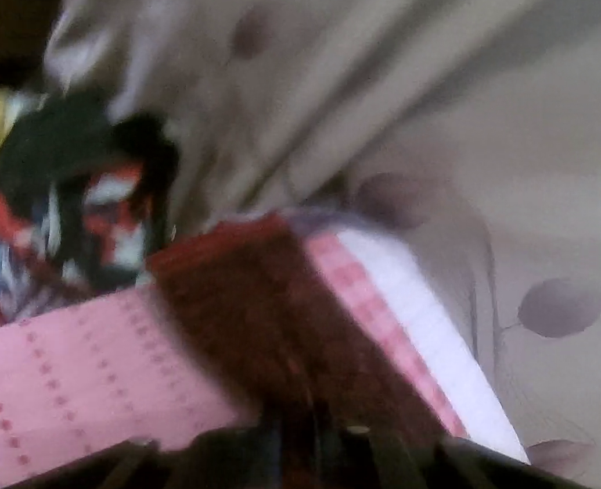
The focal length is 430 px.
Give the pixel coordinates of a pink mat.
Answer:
(11, 400)

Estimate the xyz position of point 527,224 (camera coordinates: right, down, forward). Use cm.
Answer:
(17.1, -2.0, 29.8)

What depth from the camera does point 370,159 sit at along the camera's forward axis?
328mm

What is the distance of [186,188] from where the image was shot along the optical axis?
0.468 m

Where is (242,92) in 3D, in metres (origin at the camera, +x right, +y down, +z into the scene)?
(-0.051, -0.135, 0.366)

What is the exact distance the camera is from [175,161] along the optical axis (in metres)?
0.484

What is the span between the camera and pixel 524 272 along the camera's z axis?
30.8 cm

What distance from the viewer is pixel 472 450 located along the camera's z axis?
8.0 cm

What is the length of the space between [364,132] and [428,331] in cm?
15.7

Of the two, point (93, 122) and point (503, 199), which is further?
point (93, 122)

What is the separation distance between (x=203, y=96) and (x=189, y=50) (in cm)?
5.9

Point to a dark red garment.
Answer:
[266, 313]

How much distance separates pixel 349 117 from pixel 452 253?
13.3cm

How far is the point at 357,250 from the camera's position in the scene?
31.2 cm

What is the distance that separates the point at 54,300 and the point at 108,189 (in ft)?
0.448

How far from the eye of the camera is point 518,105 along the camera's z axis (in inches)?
10.34

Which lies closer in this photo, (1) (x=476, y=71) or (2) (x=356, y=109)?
(1) (x=476, y=71)

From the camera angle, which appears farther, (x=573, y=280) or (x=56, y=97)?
(x=56, y=97)

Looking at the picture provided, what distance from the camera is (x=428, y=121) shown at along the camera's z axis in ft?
0.972
